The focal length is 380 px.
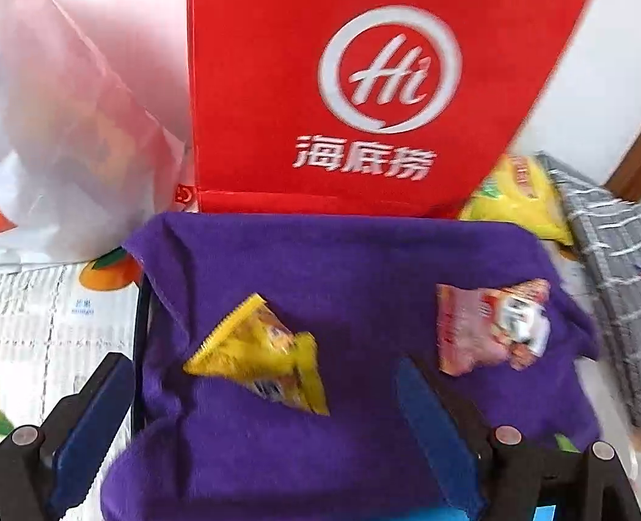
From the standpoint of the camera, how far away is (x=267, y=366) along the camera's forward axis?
0.191m

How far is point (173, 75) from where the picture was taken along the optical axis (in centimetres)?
27.2

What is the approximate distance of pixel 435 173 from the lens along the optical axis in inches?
10.29

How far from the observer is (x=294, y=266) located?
0.927 ft

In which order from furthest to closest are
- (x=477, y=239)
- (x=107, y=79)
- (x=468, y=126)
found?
(x=477, y=239)
(x=468, y=126)
(x=107, y=79)

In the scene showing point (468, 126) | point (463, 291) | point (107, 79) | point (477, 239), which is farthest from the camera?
point (477, 239)

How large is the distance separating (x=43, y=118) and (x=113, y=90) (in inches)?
2.72

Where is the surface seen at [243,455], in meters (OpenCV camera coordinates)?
(-0.043, 0.118, 0.200)

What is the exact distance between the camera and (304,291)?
0.275 metres

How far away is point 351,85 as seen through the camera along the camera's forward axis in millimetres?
196

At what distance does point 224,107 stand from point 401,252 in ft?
0.606

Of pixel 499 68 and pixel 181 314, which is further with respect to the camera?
pixel 181 314

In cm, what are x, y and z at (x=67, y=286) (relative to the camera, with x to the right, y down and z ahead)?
(-18.5, 2.0, 23.1)

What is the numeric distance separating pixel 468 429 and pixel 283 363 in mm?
124

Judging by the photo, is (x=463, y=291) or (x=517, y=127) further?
(x=463, y=291)

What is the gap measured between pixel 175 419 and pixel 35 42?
0.731 feet

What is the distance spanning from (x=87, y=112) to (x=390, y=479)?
0.954 feet

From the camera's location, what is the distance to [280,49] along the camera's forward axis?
0.559 ft

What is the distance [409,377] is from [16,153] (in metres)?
0.195

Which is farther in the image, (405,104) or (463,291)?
(463,291)

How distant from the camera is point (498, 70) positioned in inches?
7.55

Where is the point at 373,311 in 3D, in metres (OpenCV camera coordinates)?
(0.040, 0.038, 0.279)

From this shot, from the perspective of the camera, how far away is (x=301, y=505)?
0.180m
